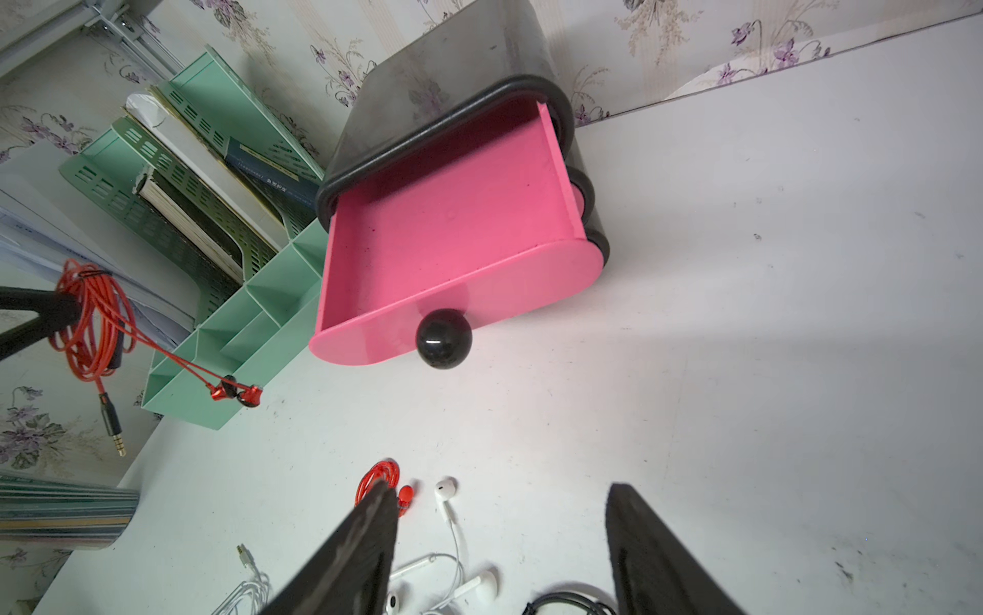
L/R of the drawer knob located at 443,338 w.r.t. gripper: left
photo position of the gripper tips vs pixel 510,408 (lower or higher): lower
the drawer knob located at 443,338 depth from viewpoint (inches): 7
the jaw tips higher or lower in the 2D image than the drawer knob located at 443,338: lower
